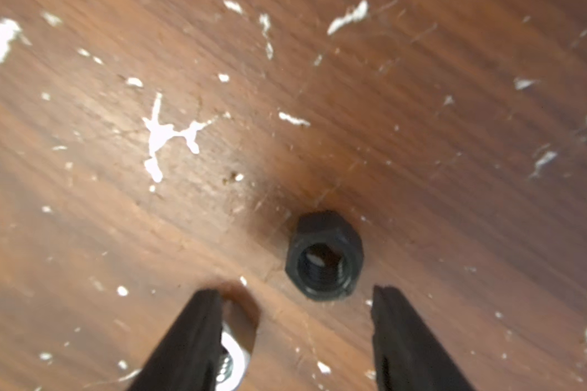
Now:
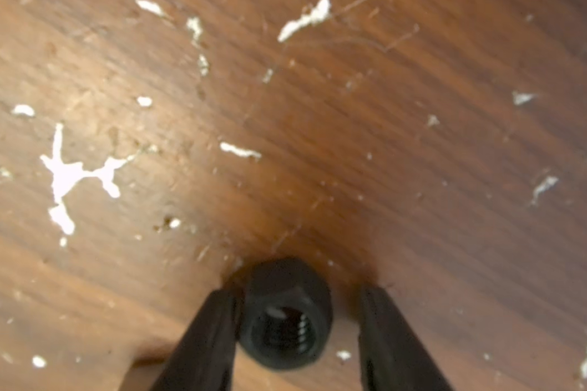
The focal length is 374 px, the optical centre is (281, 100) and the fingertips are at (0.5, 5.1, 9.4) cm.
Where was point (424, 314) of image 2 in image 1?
[442, 269]
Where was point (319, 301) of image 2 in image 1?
[353, 243]
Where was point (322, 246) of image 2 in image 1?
[356, 203]
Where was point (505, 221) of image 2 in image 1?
[511, 189]
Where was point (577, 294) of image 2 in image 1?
[579, 261]
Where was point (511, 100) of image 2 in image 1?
[513, 85]
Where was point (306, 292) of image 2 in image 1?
[343, 233]
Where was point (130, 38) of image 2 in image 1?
[217, 29]
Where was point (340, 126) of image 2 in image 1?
[373, 102]
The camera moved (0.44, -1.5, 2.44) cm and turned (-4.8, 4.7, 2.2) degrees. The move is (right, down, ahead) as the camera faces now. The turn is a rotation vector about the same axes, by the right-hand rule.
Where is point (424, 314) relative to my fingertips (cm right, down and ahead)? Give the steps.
Match in image 1: (442, 269)
Lens distortion: small
Corrected for the turn = (442, 269) rotated by (4.8, -4.7, -2.2) degrees = (408, 223)
Disparity in y = 223 - 314 = -91 px
Pixels from centre = 223 - 100 = 123 px
Depth = (focal length * move down - pixels from centre * move ahead) / disparity = (374 * (-1.5) - 123 * 2.44) / (-91) = (-561 - 300.12) / (-91) = -861.12 / (-91) = 9.5 cm
Right of the camera ≈ 3.6 cm
Down from the camera ≈ 5.1 cm
From the fingertips = (right, down, depth) - fingertips = (3.6, 5.1, 9.5) - (0.5, 5.1, 9.4) = (3.1, 0.0, 0.1) cm
Between the fingers? maybe
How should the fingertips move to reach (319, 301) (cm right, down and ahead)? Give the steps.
Match in image 1: (353, 243)
Lens distortion: small
Corrected for the turn = (353, 243) rotated by (4.8, -4.7, -2.2) degrees = (325, 204)
Disparity in y = 204 - 301 = -97 px
Pixels from centre = 204 - 100 = 104 px
Depth = (focal length * move down - pixels from centre * move ahead) / disparity = (374 * (-1.5) - 104 * 2.44) / (-97) = (-561 - 253.76) / (-97) = -814.76 / (-97) = 8.4 cm
Right of the camera ≈ 0.8 cm
Down from the camera ≈ 4.2 cm
From the fingertips = (right, down, depth) - fingertips = (0.8, 4.2, 8.4) - (0.5, 5.1, 9.4) = (0.3, -0.9, -1.0) cm
Between the fingers? maybe
